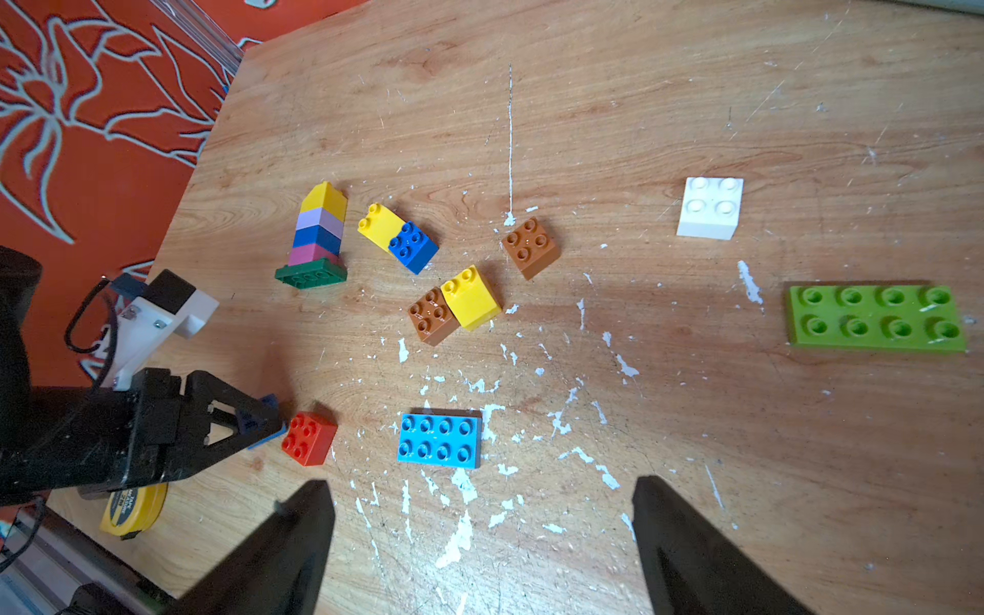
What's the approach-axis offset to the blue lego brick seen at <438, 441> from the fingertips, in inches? 4.7 inches or so.
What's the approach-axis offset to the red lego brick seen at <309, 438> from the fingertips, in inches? 5.6 inches or so.
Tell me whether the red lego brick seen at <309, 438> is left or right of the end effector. Left!
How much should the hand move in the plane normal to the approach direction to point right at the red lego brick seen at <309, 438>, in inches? The sideways and vertical offset from the gripper's axis to the red lego brick seen at <309, 438> is 5.6 inches left and 5.3 inches down.
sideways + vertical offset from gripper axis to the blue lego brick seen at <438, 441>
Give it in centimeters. It's 3.3 centimeters left and 11.1 centimeters down in the gripper's frame.
